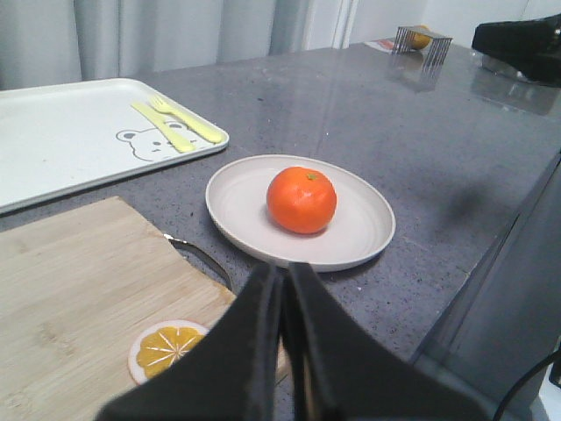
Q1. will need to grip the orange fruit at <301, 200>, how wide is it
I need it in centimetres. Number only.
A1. 6.9

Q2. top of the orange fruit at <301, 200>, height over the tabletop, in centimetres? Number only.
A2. 6.1

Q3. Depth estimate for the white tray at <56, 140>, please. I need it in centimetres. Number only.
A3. 52.9

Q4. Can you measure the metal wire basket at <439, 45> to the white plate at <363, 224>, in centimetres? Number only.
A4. 96.5

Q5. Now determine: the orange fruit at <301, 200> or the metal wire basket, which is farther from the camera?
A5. metal wire basket

